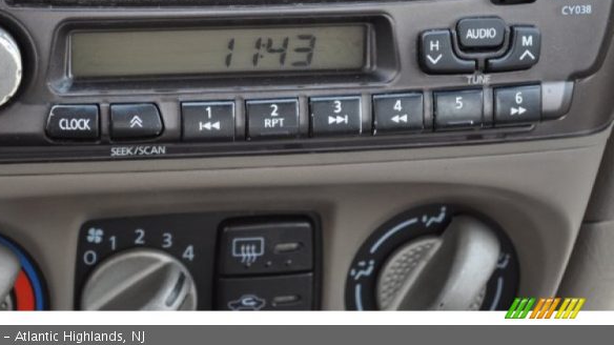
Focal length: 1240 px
The z-distance from the camera to the radio display screen is 32.9 cm.
The distance from the camera to the mode selection dial @ (x=433, y=263) is 36.4 cm.
As far as I can tell, point (x=115, y=33) is 32.5 cm from the camera.
Between the radio display screen @ (x=217, y=52) and the mode selection dial @ (x=433, y=263), the distance is 9.6 cm.
Along the camera's viewing axis, point (x=200, y=179) is 33.7 cm out.
Point (x=91, y=255) sits 35.5 cm from the camera.
